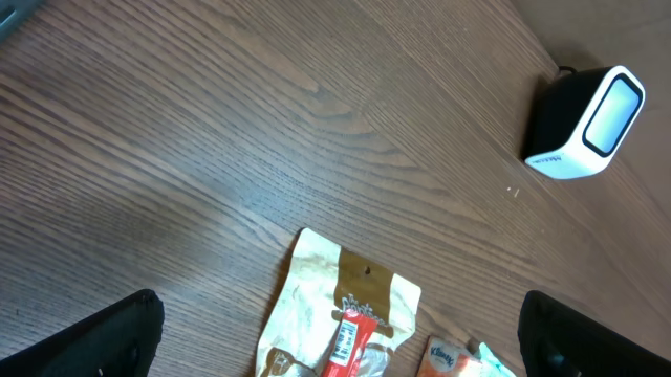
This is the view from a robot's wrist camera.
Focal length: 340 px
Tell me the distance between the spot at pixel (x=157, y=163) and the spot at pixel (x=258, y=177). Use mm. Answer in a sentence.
The vector from the spot at pixel (x=157, y=163) to the spot at pixel (x=258, y=177) has a length of 72mm.
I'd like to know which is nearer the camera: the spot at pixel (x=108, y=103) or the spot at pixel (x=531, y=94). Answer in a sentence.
In the depth comparison of the spot at pixel (x=108, y=103) and the spot at pixel (x=531, y=94), the closer one is the spot at pixel (x=108, y=103).
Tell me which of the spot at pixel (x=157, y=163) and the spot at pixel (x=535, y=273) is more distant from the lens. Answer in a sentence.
Of the two, the spot at pixel (x=157, y=163) and the spot at pixel (x=535, y=273), the farther is the spot at pixel (x=535, y=273).
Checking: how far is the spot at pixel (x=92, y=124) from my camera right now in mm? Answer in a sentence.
The distance from the camera to the spot at pixel (x=92, y=124) is 217mm.
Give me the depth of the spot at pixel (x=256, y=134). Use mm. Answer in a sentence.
The spot at pixel (x=256, y=134) lies at roughly 269mm from the camera.
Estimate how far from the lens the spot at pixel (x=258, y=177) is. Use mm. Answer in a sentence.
From where the picture was taken, the spot at pixel (x=258, y=177) is about 270mm away.
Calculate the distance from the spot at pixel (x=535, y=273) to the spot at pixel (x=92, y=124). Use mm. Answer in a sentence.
In the real scene, the spot at pixel (x=535, y=273) and the spot at pixel (x=92, y=124) are separated by 508mm, point to point.
